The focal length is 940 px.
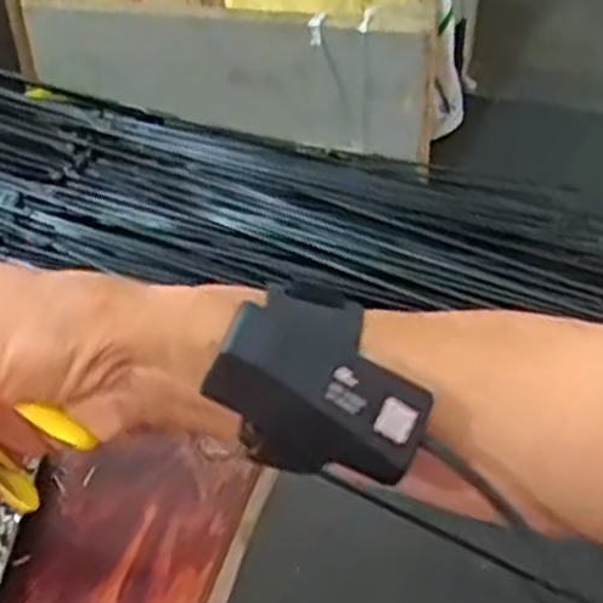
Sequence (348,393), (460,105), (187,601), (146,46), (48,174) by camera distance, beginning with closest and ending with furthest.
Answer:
(348,393) < (187,601) < (48,174) < (146,46) < (460,105)

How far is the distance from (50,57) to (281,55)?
163 mm

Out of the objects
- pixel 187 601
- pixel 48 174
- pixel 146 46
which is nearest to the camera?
pixel 187 601

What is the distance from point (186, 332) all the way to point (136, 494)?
0.11m

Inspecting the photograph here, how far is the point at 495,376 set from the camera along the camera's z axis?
33.6 cm

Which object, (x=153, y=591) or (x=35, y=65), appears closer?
(x=153, y=591)

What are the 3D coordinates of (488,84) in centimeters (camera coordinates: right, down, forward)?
(42.2, -49.1, 212.1)

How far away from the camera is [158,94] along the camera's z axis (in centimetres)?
58.9

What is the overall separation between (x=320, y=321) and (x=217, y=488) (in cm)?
12.0

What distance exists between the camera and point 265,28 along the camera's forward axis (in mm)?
550

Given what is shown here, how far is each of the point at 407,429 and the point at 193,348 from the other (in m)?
0.08

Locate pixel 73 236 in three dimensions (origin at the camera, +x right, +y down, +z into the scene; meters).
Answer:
(-0.116, -0.033, 0.472)

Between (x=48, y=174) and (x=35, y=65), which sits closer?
(x=48, y=174)

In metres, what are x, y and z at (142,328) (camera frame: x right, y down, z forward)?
(-0.055, 0.009, 0.327)

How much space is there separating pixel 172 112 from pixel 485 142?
4.034ft

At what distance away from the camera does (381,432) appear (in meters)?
0.29

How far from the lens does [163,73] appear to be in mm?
580

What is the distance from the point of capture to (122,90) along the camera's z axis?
1.935ft

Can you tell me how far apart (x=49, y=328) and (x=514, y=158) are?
1582 mm

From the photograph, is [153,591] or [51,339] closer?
[51,339]

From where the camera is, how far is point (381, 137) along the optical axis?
58.6 centimetres

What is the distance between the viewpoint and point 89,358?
12.52 inches

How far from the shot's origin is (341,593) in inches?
41.53
